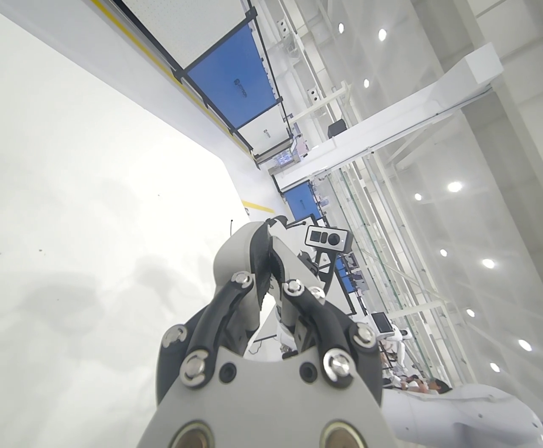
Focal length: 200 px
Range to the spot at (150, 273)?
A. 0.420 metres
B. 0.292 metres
B.
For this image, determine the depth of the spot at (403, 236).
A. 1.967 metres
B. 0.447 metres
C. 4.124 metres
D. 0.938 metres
C.
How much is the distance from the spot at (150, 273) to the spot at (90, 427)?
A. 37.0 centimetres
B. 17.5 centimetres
B.
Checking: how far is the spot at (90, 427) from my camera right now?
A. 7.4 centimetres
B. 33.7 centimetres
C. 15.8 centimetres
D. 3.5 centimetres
C.
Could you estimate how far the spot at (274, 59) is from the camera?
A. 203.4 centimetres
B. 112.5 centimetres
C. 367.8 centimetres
C.
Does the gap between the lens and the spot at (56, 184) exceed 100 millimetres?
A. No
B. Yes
B.
